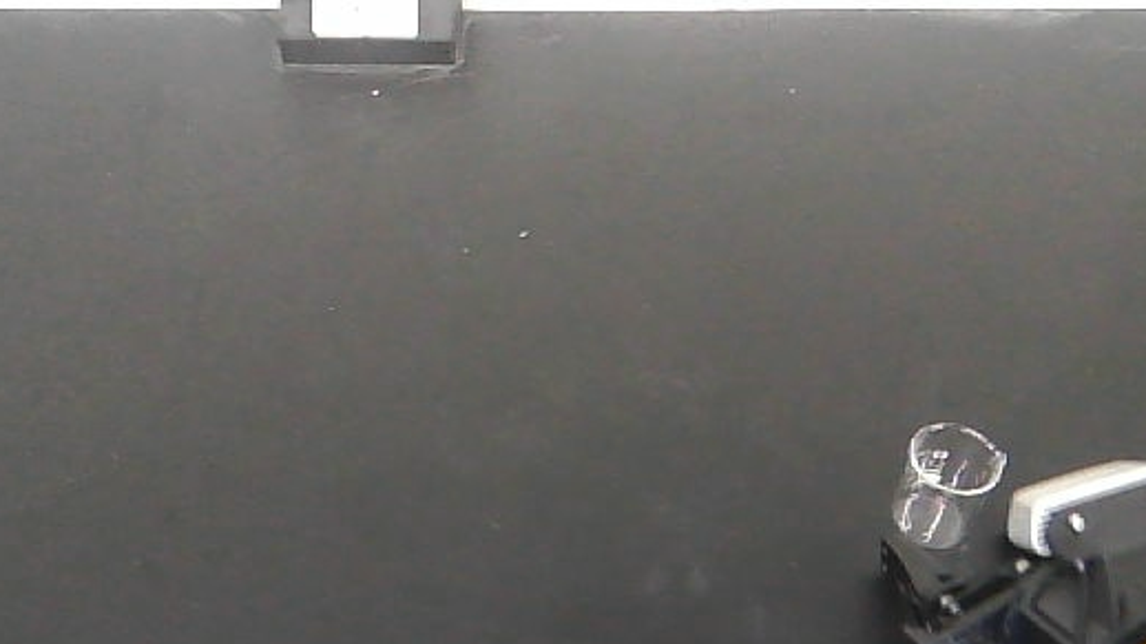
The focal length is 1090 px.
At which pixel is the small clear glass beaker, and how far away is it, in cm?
(950, 465), 61.7 cm
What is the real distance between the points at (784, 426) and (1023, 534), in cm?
21.4
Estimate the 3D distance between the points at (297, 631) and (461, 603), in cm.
8.8
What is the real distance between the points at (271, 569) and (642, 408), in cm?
24.4
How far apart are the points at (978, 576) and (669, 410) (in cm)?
22.1
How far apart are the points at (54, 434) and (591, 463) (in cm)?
33.0
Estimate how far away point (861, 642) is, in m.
0.58
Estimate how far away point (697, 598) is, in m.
0.59
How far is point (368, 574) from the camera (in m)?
0.60
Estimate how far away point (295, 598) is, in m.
0.59
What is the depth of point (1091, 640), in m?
0.47
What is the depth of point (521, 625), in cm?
58.1
